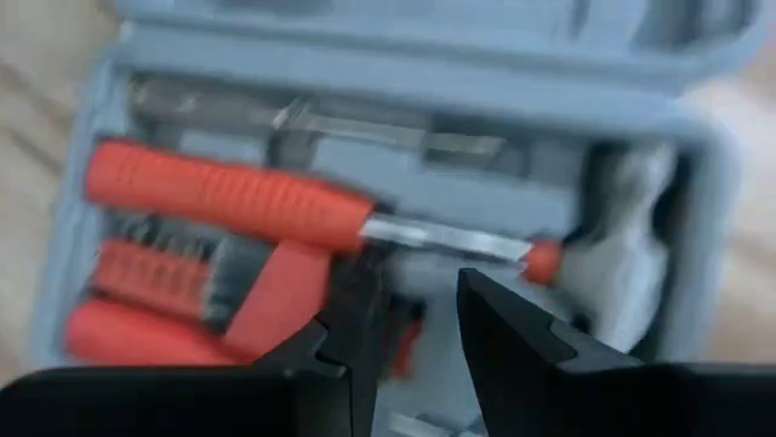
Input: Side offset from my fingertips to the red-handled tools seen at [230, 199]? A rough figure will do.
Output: left 6 cm
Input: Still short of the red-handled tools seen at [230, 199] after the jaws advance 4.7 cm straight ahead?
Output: no
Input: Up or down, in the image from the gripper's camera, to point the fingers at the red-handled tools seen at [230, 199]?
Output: up
